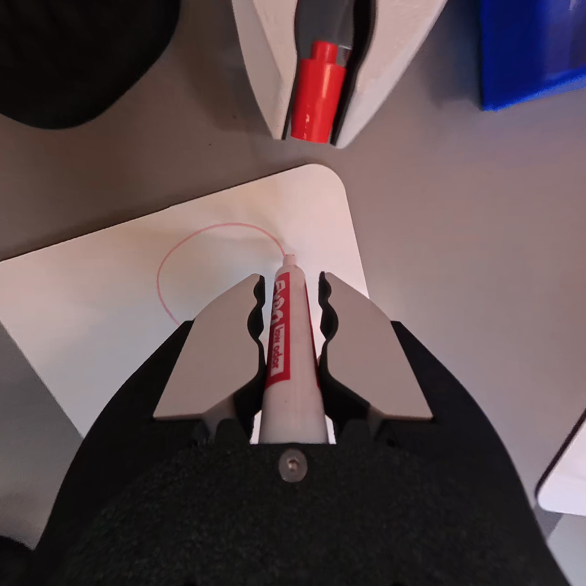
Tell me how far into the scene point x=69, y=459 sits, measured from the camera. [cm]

18.2 cm.

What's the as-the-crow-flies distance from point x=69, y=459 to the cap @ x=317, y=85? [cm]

27.9 cm.

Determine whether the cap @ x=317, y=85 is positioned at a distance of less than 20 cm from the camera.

Yes.

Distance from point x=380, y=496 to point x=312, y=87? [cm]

11.6 cm.

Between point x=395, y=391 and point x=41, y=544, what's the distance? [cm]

7.9 cm.

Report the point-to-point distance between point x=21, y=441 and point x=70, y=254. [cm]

14.3 cm.

